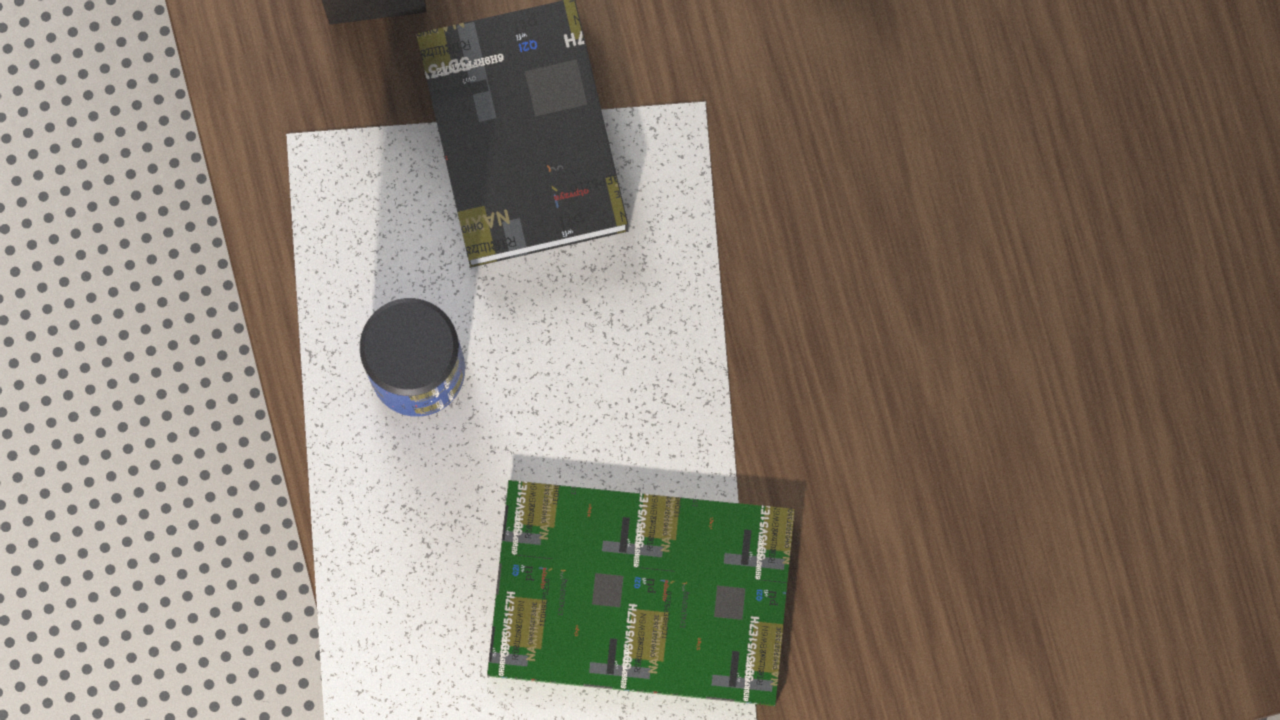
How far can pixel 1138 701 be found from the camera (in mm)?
3013

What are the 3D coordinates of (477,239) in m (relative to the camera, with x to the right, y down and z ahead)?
(-0.125, -0.092, 3.043)

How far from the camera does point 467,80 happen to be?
306.4 cm

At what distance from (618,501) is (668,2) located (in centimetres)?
39.7

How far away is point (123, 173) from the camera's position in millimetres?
3740

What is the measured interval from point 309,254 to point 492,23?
0.23 metres

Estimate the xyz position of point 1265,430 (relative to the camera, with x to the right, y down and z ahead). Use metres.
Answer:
(0.480, 0.054, 3.047)

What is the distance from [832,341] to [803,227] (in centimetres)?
9.2

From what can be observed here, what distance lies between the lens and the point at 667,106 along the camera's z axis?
3090 mm

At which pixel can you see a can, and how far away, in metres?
[412,357], 2.947 metres

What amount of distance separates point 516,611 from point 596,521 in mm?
92

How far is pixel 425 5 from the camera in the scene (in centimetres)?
309.2

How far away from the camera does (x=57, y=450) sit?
369.6 cm

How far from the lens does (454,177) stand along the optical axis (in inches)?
120.14

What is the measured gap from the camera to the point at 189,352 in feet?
12.18
